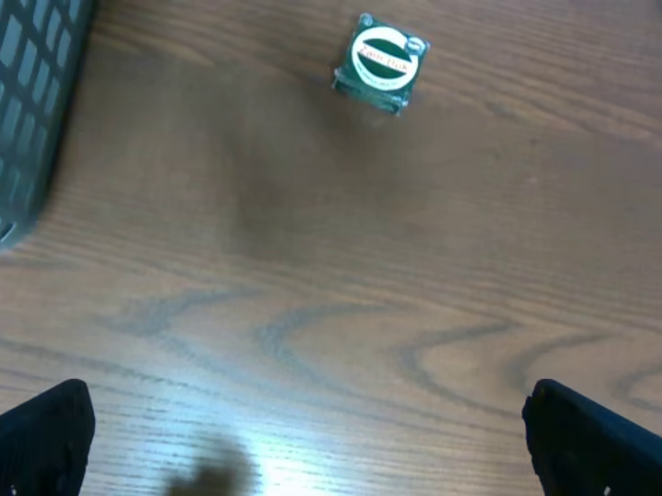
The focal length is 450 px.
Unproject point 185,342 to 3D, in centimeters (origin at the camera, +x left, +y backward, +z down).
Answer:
(11.2, -33.8, 7.3)

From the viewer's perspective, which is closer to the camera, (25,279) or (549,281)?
(25,279)

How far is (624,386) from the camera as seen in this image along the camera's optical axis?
392mm

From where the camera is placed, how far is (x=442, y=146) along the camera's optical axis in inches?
15.54

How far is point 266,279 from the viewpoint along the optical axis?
0.35 meters

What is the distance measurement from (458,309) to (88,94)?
350 mm

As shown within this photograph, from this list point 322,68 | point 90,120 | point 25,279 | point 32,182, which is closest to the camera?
point 32,182

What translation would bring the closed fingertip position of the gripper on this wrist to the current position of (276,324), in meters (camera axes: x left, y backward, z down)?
(0.037, -0.257, 0.026)

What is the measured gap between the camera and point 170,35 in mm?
368

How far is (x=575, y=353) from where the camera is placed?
389 mm

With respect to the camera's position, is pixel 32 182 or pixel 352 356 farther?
pixel 352 356

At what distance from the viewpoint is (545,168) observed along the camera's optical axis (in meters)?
0.41

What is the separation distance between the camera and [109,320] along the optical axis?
1.087 feet

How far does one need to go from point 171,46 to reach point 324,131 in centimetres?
14.7

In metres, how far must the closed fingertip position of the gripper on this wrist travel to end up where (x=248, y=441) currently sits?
0.27

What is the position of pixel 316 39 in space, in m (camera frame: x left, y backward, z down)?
(0.013, -0.389, -0.182)

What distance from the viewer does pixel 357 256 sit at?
1.212 ft

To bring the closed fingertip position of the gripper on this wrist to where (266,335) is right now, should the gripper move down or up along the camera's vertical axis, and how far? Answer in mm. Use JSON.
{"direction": "down", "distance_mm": 35}

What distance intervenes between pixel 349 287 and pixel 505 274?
0.444 ft

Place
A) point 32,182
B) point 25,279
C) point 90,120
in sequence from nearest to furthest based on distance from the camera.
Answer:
1. point 32,182
2. point 25,279
3. point 90,120

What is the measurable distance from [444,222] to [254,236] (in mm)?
160

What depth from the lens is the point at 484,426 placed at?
1.208 ft

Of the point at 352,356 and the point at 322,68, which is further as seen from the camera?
the point at 322,68

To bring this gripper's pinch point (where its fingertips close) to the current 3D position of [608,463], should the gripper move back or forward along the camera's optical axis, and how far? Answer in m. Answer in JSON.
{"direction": "back", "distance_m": 0.025}

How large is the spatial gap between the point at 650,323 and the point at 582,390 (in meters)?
0.09

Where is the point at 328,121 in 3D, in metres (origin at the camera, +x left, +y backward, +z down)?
(0.002, -0.381, -0.107)

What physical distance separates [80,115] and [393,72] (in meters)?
0.26
